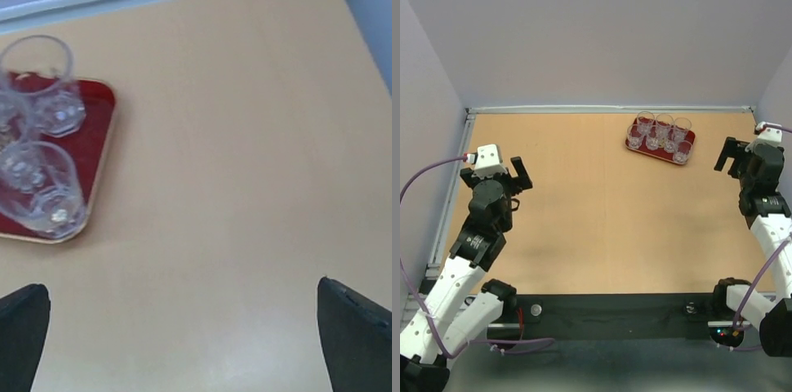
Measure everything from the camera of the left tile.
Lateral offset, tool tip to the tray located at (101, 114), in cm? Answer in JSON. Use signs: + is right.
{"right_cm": -8.4}
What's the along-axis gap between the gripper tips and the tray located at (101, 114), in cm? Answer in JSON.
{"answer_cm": 29.0}
